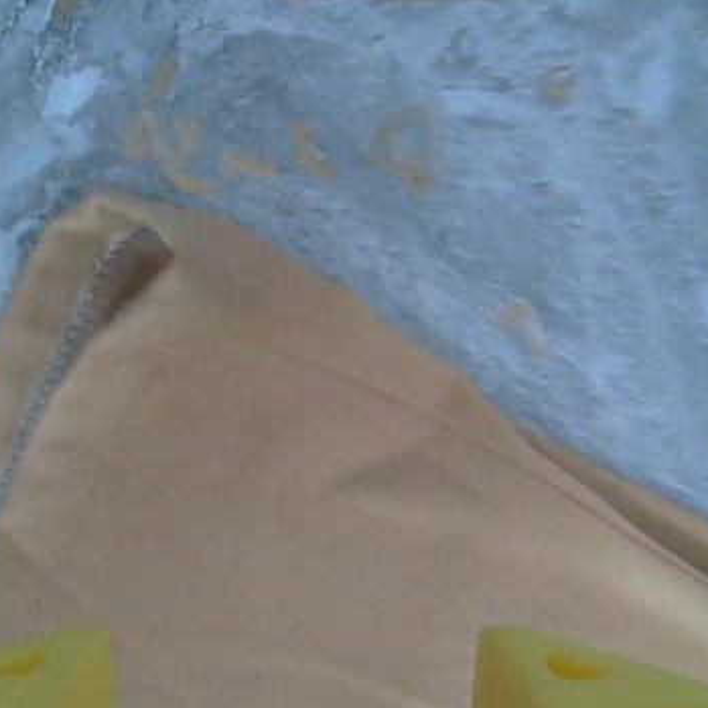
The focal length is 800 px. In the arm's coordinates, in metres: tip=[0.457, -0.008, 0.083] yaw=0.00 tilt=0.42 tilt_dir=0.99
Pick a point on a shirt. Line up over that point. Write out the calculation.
Shirt: pixel (293, 493)
Going straight down, the gripper lands at: (216, 526)
Error right in the picture ~ 0.015 m
Error up in the picture ~ 0.006 m
Picture right, in the arm's axes = (cos(yaw), sin(yaw)) = (cos(0.00), sin(0.00)) = (1.000, 0.000)
Picture up, in the arm's axes = (-sin(yaw), cos(yaw)) = (0.000, 1.000)
Move = error right * picture right + error up * picture up = 0.015 * (1.000, 0.000) + 0.006 * (0.000, 1.000) = (0.015, 0.006) m
New position = tip + move = (0.457, -0.008) + (0.015, 0.006) = (0.472, -0.002) m
Length of the move = sqrt(0.015**2 + 0.006**2) = 0.016 m
Already lined up (within 0.02 m)? 0.016 < 0.02, so yes
